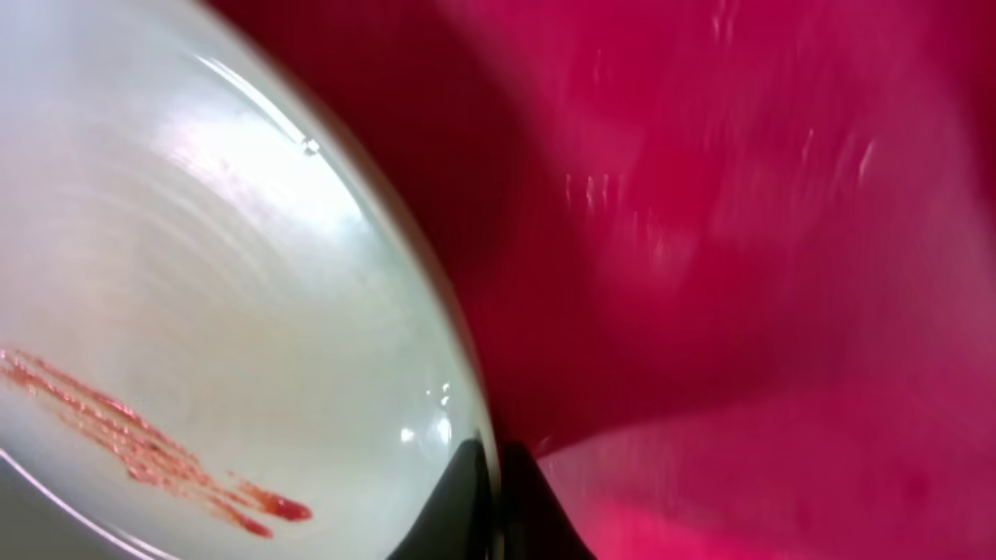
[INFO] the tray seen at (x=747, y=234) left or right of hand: right
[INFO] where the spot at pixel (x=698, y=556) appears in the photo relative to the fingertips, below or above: below
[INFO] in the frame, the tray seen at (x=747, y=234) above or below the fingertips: above
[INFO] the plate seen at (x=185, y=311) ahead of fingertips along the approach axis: 2.3 centimeters
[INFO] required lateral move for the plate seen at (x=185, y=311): left
